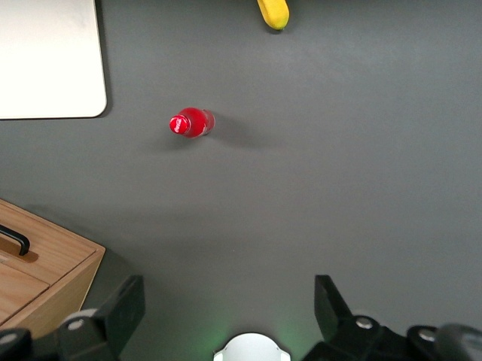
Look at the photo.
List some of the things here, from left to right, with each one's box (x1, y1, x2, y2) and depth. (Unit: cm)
1. wooden drawer cabinet: [0, 200, 105, 338], 52.1 cm
2. silver laptop: [0, 0, 107, 119], 58.6 cm
3. red bottle: [169, 108, 215, 138], 45.6 cm

